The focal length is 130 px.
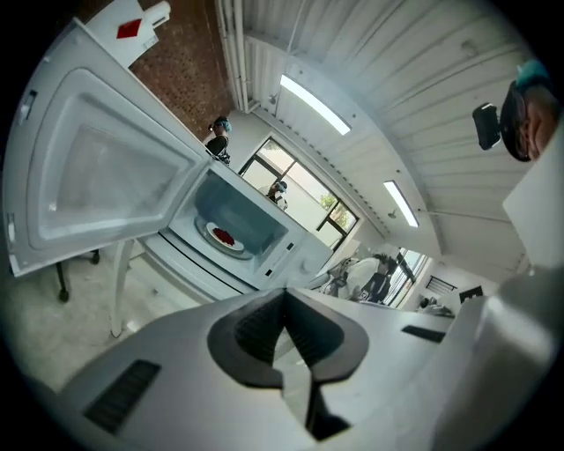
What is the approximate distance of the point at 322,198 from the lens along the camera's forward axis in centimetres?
330.5

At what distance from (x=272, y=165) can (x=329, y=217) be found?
76.11 inches

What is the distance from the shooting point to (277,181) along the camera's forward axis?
3.050 m

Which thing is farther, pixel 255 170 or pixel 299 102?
pixel 255 170

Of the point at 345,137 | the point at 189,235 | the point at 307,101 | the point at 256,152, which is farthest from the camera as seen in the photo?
the point at 256,152

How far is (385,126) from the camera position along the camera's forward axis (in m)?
1.154

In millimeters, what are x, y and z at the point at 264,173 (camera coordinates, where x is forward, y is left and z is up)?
(2970, 424, 1196)

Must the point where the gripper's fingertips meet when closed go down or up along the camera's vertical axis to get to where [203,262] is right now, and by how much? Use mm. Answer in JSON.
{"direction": "down", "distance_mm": 43}

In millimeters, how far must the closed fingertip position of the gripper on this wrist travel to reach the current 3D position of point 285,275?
257

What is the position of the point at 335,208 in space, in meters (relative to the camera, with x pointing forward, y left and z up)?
(3.357, -1.382, 0.418)

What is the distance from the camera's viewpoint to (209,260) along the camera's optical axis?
0.321 meters

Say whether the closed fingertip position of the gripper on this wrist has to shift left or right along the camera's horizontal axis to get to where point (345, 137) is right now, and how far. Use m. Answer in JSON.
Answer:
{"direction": "right", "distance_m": 1.046}

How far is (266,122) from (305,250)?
128.85 inches

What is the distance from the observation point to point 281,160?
9.831 ft

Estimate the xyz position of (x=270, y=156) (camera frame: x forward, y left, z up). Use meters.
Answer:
(2.930, 0.304, 1.607)

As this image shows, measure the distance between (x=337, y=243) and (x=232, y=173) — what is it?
369.9 cm

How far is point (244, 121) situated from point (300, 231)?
331.6 cm

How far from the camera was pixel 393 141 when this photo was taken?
1.196 m

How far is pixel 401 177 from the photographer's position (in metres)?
1.702

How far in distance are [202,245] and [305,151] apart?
305.4cm

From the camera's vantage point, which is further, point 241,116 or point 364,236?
point 364,236

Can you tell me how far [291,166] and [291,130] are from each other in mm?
838

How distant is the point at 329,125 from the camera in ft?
6.183

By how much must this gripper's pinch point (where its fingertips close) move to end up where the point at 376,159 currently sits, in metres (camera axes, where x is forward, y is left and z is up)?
(1.718, -1.564, 1.134)

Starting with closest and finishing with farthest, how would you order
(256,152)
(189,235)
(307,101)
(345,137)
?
(189,235) → (307,101) → (345,137) → (256,152)

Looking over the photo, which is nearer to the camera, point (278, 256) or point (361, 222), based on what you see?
point (278, 256)

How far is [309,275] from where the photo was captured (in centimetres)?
35.3
